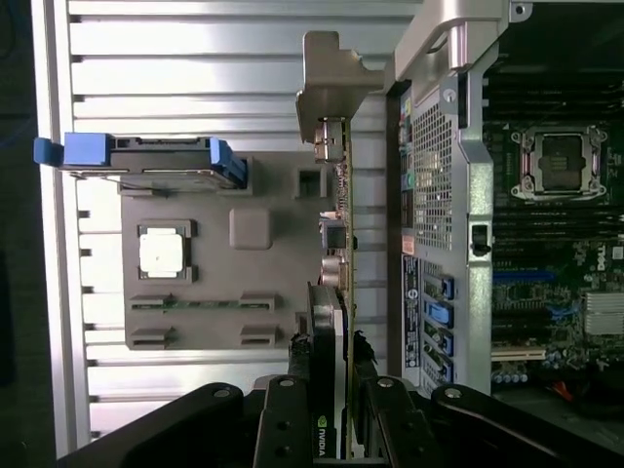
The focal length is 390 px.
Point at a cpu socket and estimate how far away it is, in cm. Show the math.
Location: (560, 156)
Opposite edges: (521, 164), (600, 164)
Apparent size = 600 - 521 = 79 px
Physical size ~ 8.4 cm
Distance = focal length * physical size / apparent size = 390 * 8.4 / 79 = 41.5 cm
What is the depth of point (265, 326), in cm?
40.2
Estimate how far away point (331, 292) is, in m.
0.148
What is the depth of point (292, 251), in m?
0.403
